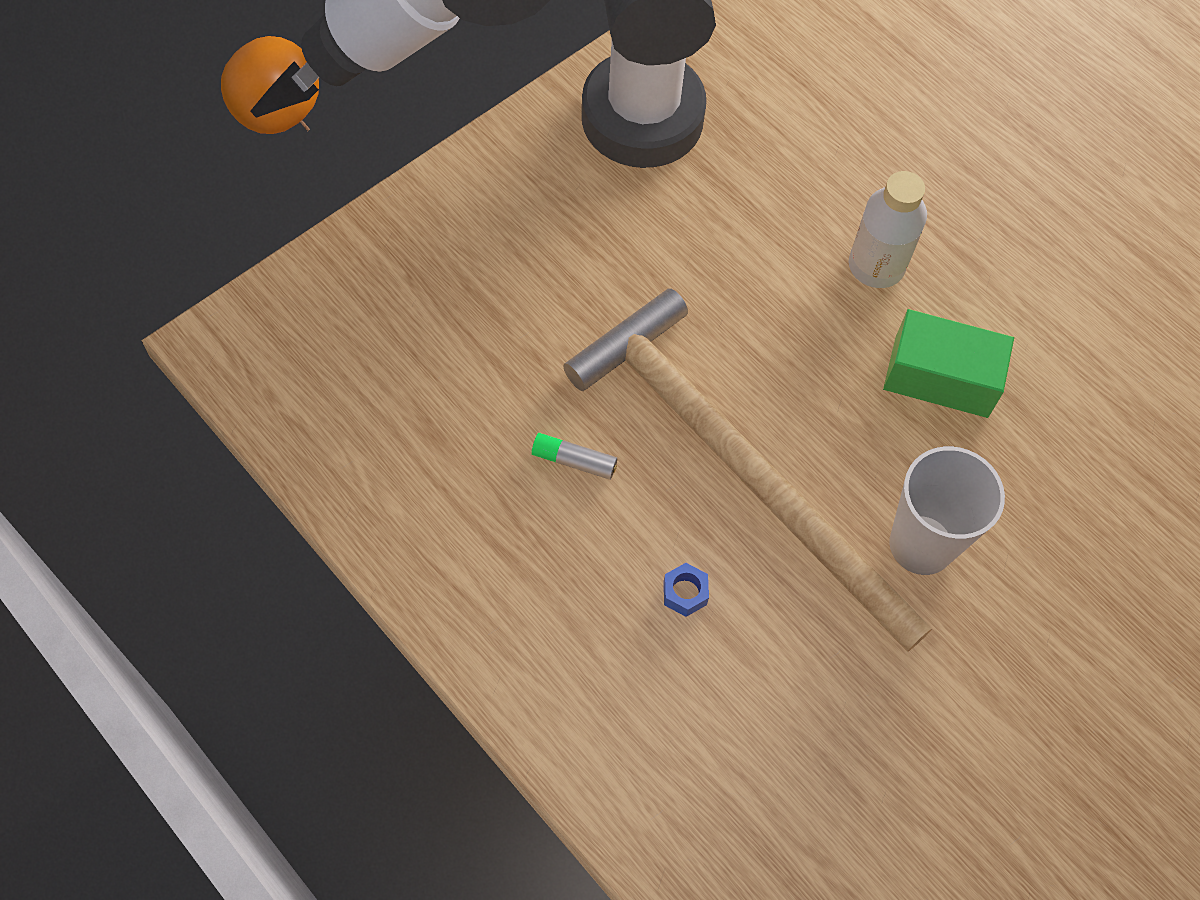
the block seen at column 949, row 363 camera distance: 112.8 cm.
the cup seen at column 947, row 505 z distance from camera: 109.4 cm.
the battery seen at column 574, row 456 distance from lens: 111.6 cm.
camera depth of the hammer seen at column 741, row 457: 111.2 cm.
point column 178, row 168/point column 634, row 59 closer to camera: Point column 634, row 59.
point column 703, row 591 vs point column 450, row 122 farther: Point column 450, row 122.
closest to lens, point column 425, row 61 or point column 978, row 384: Point column 978, row 384.
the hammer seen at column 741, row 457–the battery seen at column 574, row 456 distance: 12.8 cm.
